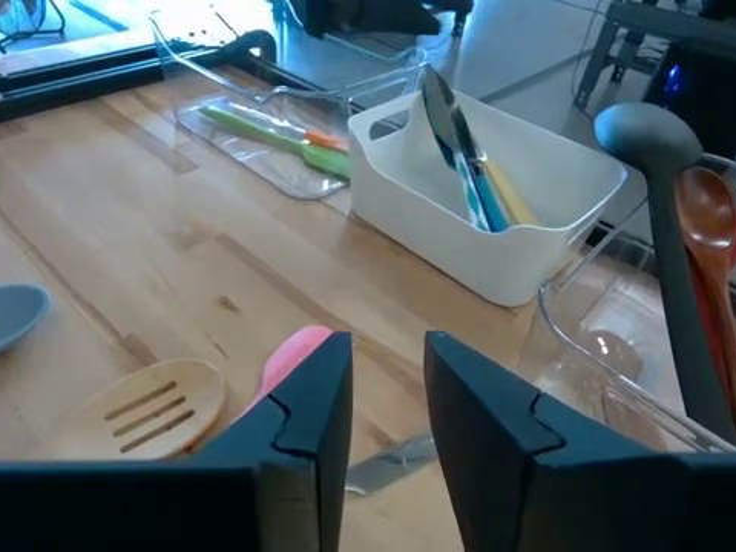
Depth reading at pixel [460, 362]? Tell me briefly.
Answer: About 9.0 centimetres from the camera.
Can you see whether pixel [313, 284] or pixel [724, 75] is farther from the camera? Answer in a sentence.
Answer: My answer is pixel [724, 75].
Pixel [384, 439] is how far from the camera? Tell me briefly.
Answer: Estimated at 28.7 centimetres.
What distance separates pixel [440, 210] from pixel [630, 506]? Answer in a sentence.
Answer: It's about 33.0 centimetres.
Figure out whether pixel [440, 210] or pixel [630, 506] is nearer the camera. Answer in a sentence.
Answer: I'd say pixel [630, 506].
